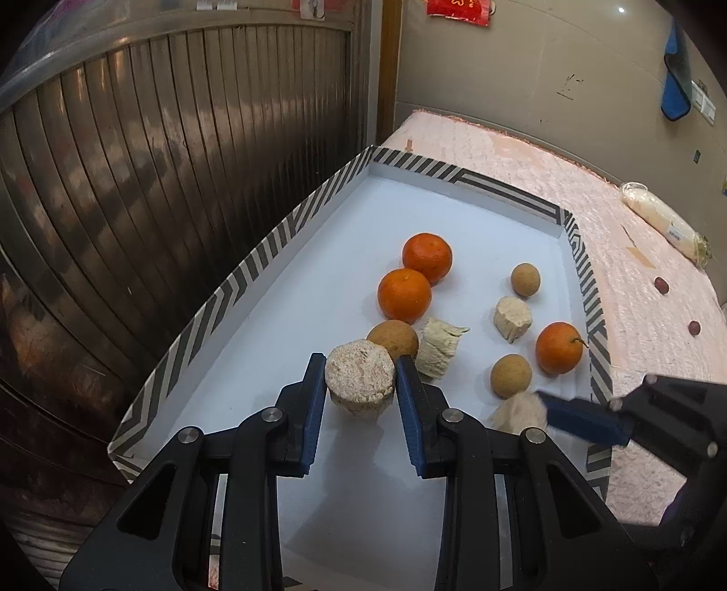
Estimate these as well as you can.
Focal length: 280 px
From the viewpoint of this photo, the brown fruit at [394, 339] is 0.13 m away.
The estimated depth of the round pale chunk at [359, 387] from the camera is 0.11 m.
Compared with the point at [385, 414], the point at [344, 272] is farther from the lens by 0.06 m.
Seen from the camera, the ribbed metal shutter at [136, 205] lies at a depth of 0.18 m.
